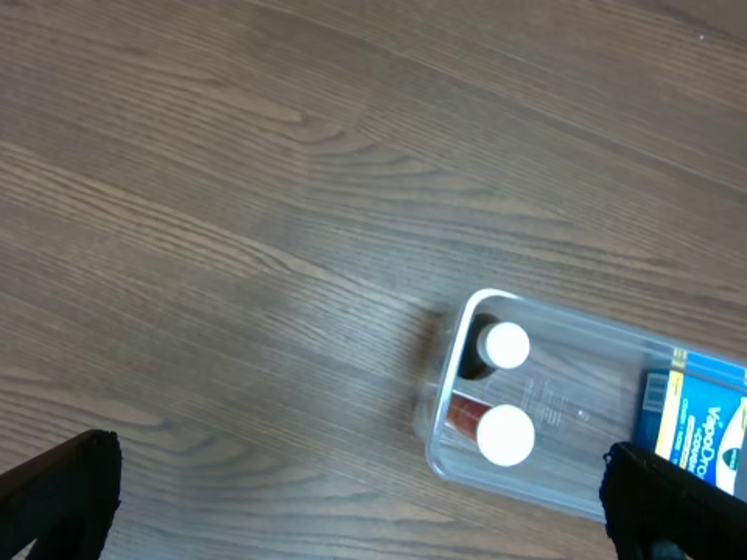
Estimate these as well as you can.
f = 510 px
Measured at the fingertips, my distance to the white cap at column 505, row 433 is 22.1 cm.
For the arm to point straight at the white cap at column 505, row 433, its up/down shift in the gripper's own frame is 13.5 cm down.
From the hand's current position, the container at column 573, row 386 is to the right.
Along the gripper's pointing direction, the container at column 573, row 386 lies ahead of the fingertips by 29.0 cm.
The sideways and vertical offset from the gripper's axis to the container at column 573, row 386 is 18.9 cm right and 20.8 cm down.
